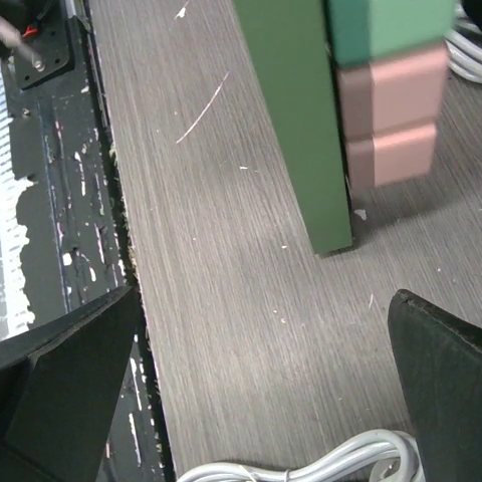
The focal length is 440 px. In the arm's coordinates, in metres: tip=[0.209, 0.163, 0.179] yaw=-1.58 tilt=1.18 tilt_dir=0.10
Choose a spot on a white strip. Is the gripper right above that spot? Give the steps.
White strip: pixel (11, 188)
Going straight down, the gripper lands at: (327, 339)
Offset right in the picture ~ -0.312 m
Offset up in the picture ~ 0.156 m
Picture right, in the arm's axes = (cos(yaw), sin(yaw)) = (cos(-1.58), sin(-1.58)) = (-0.009, -1.000)
Picture up, in the arm's axes = (-sin(yaw), cos(yaw)) = (1.000, -0.009)
Move = offset right * picture right + offset up * picture up = -0.312 * (-0.009, -1.000) + 0.156 * (1.000, -0.009) = (0.159, 0.311) m
Goal = tip + move = (0.209, 0.163) + (0.159, 0.311) = (0.368, 0.474) m
Length of the move = sqrt(0.159**2 + 0.311**2) = 0.349 m
Lined up (within 0.02 m)? 0.349 >= 0.02, so no
